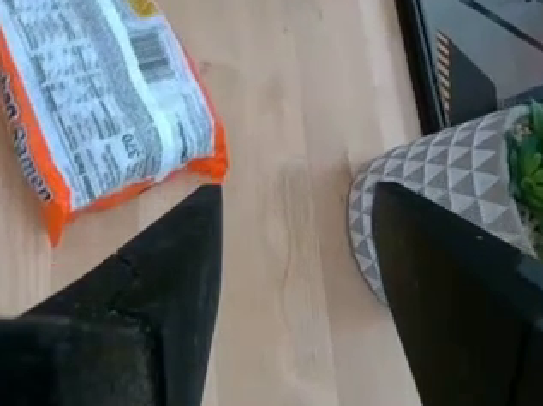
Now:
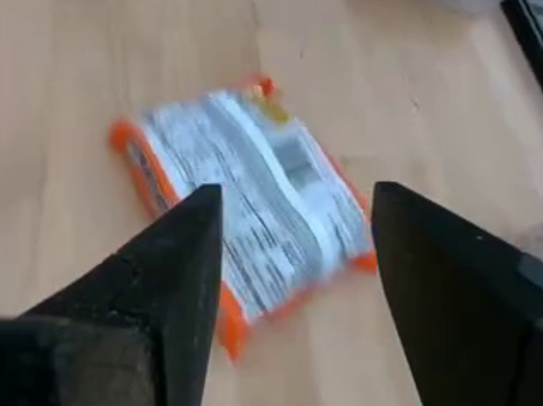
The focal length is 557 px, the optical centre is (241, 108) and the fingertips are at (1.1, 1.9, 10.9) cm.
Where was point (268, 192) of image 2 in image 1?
[117, 81]
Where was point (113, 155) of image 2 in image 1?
out of view
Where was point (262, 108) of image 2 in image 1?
out of view
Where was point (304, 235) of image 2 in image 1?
[147, 129]
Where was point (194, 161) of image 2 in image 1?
[41, 35]
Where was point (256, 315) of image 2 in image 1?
[83, 201]
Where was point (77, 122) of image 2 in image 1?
out of view
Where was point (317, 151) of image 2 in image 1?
[177, 50]
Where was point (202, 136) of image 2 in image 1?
[56, 11]
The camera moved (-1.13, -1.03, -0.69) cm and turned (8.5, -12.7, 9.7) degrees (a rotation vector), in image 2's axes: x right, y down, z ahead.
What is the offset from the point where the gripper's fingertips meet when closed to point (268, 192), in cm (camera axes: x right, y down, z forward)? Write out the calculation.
Same point in image 1: (117, 81)
Lens distortion: small
Corrected for the turn = (117, 81) rotated by (-8.5, 12.7, -9.7) degrees = (246, 174)
Disparity in x = 246 − 268 = -22 px
Pixels from centre = 246 − 241 = 5 px
Depth = (focal length × move right − pixels from centre × move ahead) / disparity = (557 × (-1.13) − 5 × (-0.69)) / (-22) = (-629.41 − (-3.45)) / (-22) = -625.96 / (-22) = 28.5 cm
Right of the camera = (x − centre x) × depth / focal length = (268 − 241) × 28.5 / 557 = 1.4 cm
Down from the camera = (y − centre y) × depth / focal length = (192 − 108) × 28.5 / 557 = 4.3 cm
Offset = (right, down, depth) − fingertips = (1.4, 4.3, 28.5) − (1.1, 1.9, 10.9) = (0.3, 2.4, 17.6) cm
Between the fingers? no
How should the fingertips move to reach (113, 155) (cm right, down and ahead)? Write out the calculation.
Same point in image 1: out of view, so can't triangulate
Estimated depth ≈ 30.4 cm
Right of the camera = (x − centre x) × depth / focal length = (113 − 241) × 30.4 / 557 = -7.0 cm
Down from the camera = (y − centre y) × depth / focal length = (155 − 108) × 30.4 / 557 = 2.6 cm
Offset = (right, down, depth) − fingertips = (-7.0, 2.6, 30.4) − (1.1, 1.9, 10.9) = (-8.1, 0.7, 19.5) cm
Between the fingers? no
